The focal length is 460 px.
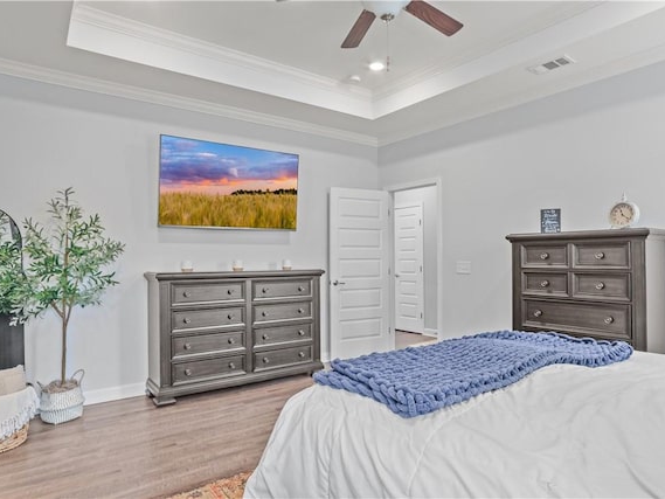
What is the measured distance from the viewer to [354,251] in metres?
5.24

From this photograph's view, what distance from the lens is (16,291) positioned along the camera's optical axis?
326 centimetres

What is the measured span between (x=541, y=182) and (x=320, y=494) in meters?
3.45

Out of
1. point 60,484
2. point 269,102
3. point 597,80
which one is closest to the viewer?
point 60,484

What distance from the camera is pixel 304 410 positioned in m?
1.59

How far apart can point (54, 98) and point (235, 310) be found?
2.24 meters

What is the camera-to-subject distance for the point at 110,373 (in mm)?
3968

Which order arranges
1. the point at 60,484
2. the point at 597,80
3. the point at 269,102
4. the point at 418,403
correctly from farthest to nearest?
the point at 269,102 > the point at 597,80 > the point at 60,484 > the point at 418,403

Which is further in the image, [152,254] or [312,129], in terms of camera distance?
[312,129]

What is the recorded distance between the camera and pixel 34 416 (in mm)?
3462

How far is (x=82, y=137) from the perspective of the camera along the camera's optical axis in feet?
12.8

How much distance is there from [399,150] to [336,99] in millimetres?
1159

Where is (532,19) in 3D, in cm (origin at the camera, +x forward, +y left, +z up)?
(328, -144, 165)

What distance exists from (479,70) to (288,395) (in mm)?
3162

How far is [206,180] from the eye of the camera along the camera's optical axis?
14.4ft

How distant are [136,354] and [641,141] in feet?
14.4

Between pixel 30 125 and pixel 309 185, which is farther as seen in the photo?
pixel 309 185

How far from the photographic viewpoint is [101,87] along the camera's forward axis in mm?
3951

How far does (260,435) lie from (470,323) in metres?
2.40

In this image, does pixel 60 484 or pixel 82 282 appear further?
pixel 82 282

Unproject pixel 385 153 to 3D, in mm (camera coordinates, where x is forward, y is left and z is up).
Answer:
(5663, -648, 1176)

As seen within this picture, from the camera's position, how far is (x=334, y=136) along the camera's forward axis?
5.33m

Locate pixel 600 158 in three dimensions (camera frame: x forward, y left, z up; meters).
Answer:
(3.58, -2.11, 0.72)
